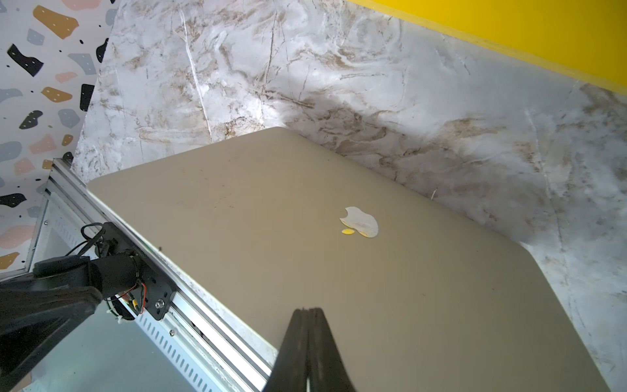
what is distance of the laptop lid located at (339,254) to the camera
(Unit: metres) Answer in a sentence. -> The camera sees the laptop lid located at (339,254) at a depth of 0.119m.
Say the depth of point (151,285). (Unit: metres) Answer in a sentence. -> From the lens, point (151,285) is about 0.383m away.
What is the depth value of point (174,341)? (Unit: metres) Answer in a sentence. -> From the viewpoint of this photo, point (174,341) is 0.378m away.
